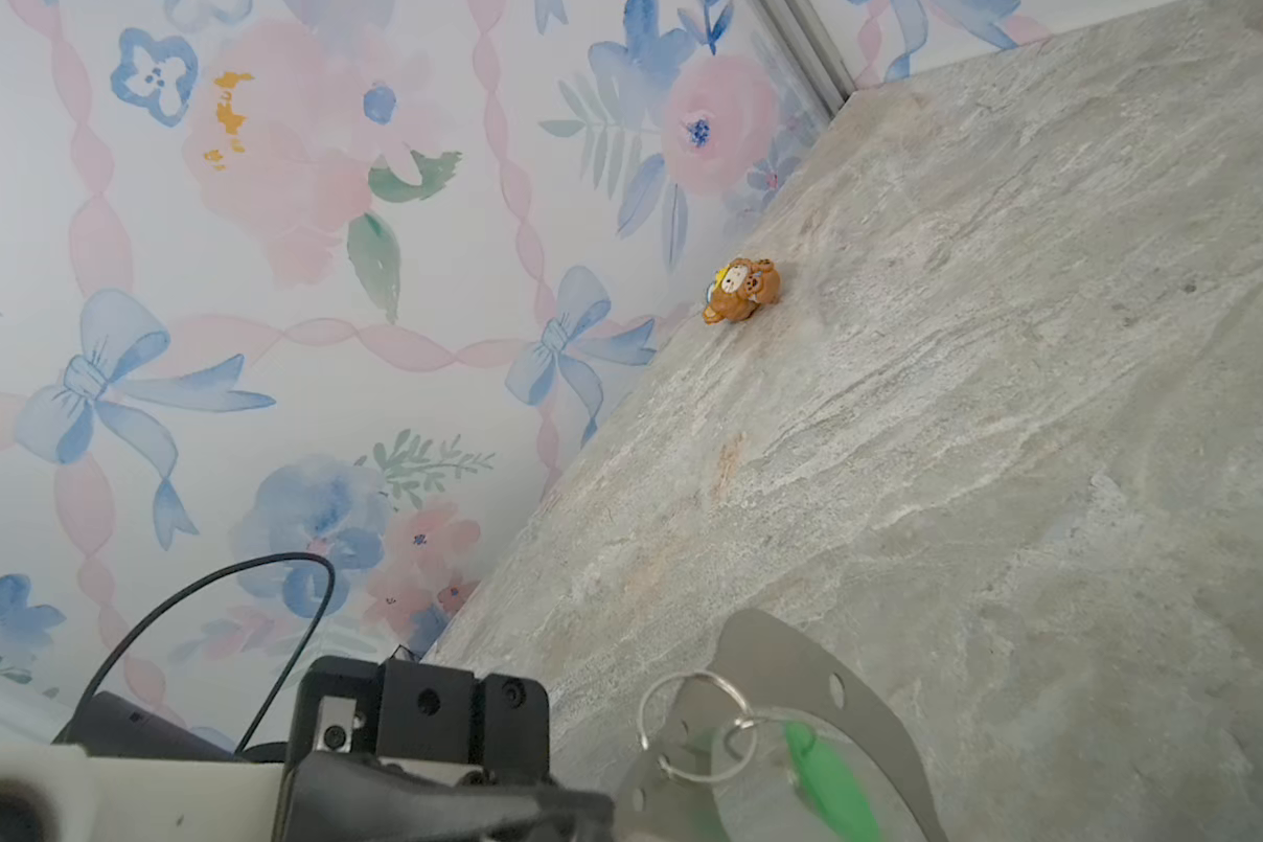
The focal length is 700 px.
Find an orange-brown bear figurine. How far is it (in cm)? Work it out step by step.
Pixel: (748, 281)
Opposite edges: (703, 310), (776, 271)
Size in the image = sqrt((776 - 703)^2 + (310 - 271)^2) = 83 px
Physical size: about 6.9 cm
Depth = focal length * physical size / size in the image = 700 * 6.9 / 83 = 58.2 cm
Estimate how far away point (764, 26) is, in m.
0.746
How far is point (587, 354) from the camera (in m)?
0.754
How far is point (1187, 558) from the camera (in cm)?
28.7
